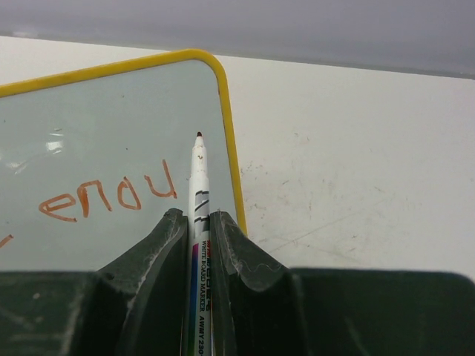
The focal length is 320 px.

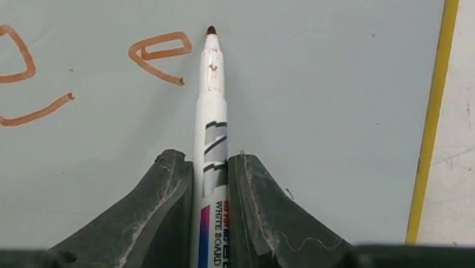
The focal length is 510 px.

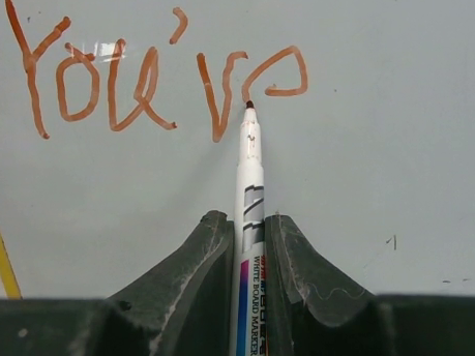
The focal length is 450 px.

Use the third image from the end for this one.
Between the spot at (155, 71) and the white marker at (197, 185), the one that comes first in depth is the white marker at (197, 185).
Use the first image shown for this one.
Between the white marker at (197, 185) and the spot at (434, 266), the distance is 29.1 cm.
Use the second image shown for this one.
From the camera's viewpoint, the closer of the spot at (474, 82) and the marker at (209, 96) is the marker at (209, 96).
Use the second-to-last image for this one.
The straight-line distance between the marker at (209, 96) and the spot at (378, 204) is 10.1 cm.
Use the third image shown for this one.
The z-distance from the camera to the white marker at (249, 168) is 15.5 cm.
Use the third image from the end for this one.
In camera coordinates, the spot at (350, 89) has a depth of 49.2 cm.
